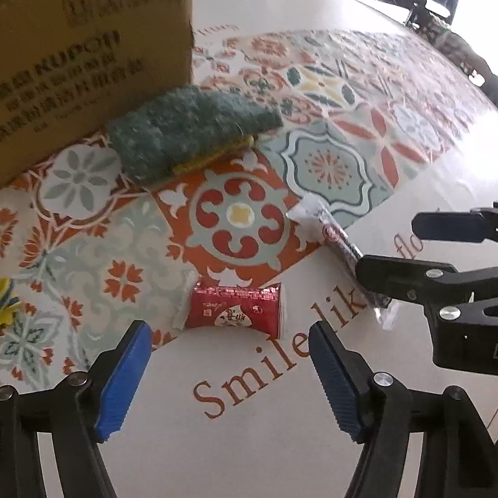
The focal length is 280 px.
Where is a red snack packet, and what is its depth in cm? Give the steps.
Pixel: (254, 308)
Opposite edges: (187, 302), (282, 310)
Span in the image = sqrt((282 - 187)^2 + (310 - 302)^2) = 95 px
Actual span ≈ 5.6 cm
Distance = focal length * actual span / span in the image = 280 * 5.6 / 95 = 16.5 cm
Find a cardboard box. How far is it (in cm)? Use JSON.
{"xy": [92, 39], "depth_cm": 13.0}
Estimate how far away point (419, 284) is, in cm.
8.9
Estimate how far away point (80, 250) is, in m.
0.177
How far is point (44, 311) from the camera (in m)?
0.159
